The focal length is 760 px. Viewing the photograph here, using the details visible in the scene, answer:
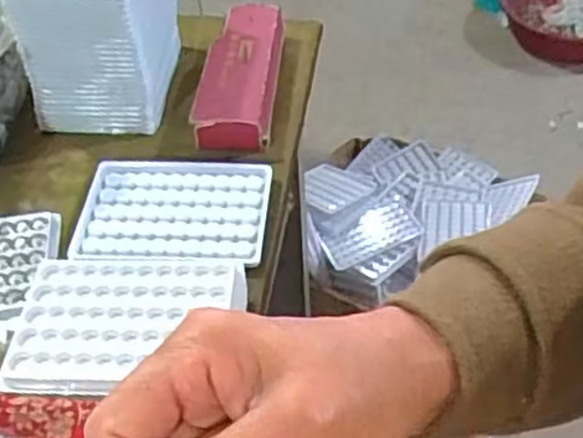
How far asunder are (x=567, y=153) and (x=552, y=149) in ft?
0.11

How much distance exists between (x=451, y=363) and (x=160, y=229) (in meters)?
0.30

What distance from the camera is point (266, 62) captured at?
0.62m

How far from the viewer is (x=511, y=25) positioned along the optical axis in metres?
1.89

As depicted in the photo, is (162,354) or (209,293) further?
(209,293)

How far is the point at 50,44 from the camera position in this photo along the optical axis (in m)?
0.55

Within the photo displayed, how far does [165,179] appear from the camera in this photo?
1.819 ft

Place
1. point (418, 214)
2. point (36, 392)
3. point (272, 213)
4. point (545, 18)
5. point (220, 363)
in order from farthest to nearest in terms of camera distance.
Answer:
1. point (545, 18)
2. point (418, 214)
3. point (272, 213)
4. point (36, 392)
5. point (220, 363)

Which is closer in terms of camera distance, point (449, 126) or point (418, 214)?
point (418, 214)

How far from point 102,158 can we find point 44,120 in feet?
0.22

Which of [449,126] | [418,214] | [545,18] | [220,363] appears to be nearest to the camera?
[220,363]

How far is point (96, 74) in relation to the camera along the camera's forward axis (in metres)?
0.56

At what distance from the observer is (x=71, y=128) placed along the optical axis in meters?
0.61

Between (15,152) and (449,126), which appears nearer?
(15,152)

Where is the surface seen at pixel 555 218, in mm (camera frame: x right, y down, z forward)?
(111, 0, 321)

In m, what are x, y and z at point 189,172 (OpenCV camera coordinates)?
(-0.075, -0.034, 0.559)

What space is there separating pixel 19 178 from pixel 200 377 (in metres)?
0.39

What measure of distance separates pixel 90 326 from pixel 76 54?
21.7cm

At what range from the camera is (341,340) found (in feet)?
0.83

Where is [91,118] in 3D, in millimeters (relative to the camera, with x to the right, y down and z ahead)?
(-157, -78, 600)

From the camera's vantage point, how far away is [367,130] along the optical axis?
5.770ft

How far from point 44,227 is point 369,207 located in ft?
2.00

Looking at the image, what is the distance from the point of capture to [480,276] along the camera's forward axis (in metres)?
0.29
